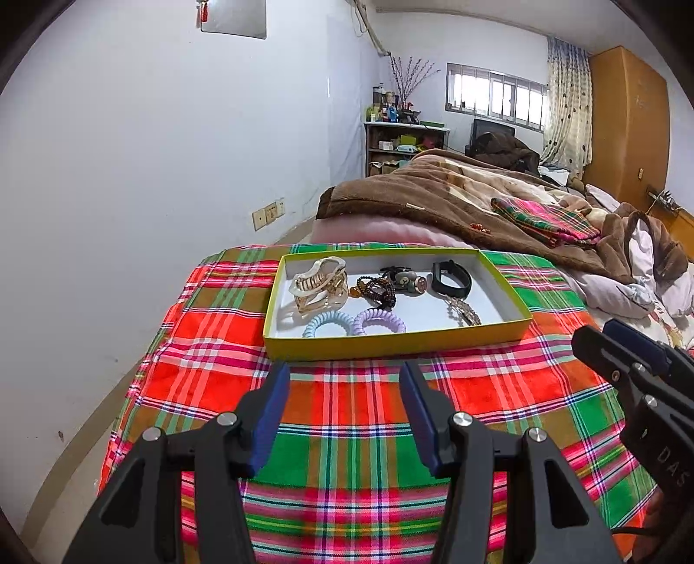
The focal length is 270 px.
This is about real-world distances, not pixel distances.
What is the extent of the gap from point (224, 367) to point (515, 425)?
0.892 ft

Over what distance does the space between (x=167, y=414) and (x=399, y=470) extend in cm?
20.1

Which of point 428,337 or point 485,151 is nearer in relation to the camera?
point 428,337

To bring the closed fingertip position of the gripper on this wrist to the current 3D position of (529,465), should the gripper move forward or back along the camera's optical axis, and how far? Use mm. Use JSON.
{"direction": "back", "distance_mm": 80}

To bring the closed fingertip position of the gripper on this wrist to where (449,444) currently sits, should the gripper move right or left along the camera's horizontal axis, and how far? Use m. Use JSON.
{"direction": "right", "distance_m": 0.033}

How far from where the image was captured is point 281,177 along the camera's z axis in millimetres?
1258

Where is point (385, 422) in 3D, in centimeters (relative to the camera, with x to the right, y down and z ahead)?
(3.4, 9.8, 19.3)

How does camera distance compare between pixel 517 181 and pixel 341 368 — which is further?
pixel 517 181

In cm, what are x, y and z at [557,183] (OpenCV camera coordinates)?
(188.2, -101.1, 161.1)

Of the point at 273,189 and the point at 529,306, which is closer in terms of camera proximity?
the point at 529,306

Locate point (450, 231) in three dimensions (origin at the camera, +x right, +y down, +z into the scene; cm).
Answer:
(22.7, -14.1, 51.6)

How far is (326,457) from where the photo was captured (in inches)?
6.72

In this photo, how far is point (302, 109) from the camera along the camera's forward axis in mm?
1218

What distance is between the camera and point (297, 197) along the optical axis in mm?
1439

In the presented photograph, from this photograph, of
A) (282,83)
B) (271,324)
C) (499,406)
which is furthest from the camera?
(282,83)

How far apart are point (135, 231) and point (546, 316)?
1017 millimetres

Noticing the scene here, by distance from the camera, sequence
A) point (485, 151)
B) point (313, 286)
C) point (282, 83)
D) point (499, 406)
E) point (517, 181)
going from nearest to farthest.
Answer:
1. point (499, 406)
2. point (313, 286)
3. point (282, 83)
4. point (517, 181)
5. point (485, 151)

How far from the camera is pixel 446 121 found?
2.03 m

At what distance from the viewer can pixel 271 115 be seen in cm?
102.7

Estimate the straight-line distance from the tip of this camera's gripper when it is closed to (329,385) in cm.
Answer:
10.1

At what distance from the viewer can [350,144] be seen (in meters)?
1.86

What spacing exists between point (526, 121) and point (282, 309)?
9.449 ft

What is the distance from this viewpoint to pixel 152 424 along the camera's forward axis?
17.5cm

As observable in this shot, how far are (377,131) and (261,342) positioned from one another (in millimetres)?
2443

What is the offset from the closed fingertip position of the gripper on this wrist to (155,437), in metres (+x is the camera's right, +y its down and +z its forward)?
(-0.059, 0.009, -0.071)

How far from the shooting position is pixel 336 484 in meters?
0.15

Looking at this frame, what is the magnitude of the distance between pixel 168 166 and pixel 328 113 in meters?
1.21
